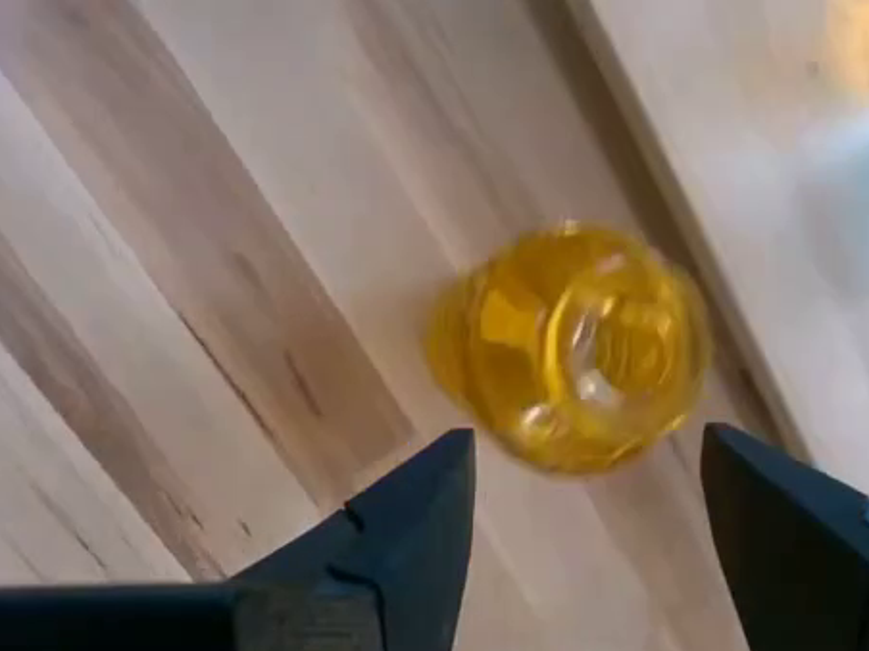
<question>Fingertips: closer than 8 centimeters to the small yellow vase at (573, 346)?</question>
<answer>yes</answer>
